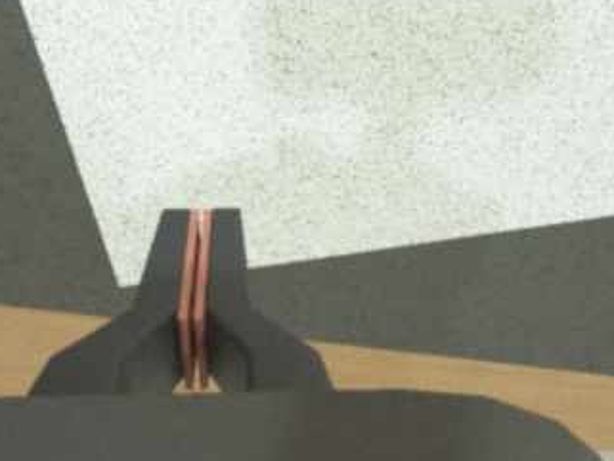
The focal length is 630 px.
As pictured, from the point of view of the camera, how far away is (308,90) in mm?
350

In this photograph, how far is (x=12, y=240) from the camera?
387 millimetres

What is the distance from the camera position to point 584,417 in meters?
1.970

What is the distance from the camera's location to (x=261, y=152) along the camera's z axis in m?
0.369

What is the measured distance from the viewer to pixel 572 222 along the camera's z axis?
0.430 metres

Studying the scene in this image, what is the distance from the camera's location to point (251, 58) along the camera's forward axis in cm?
33.5
